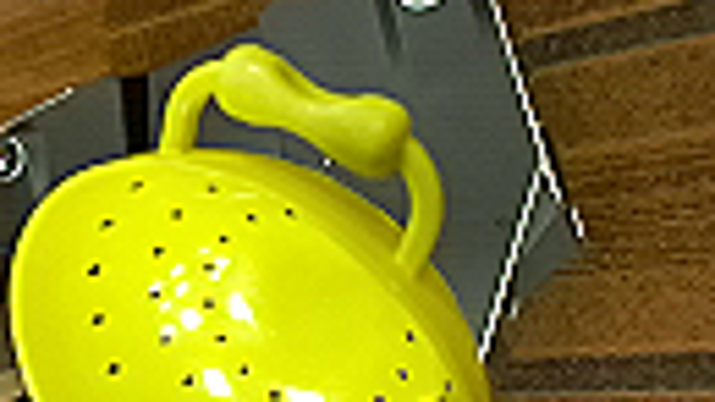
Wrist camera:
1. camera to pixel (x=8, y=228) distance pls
24.4 inches
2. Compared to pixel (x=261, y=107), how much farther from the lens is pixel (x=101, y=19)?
33.1 inches
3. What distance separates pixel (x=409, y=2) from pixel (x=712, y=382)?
23.2 inches
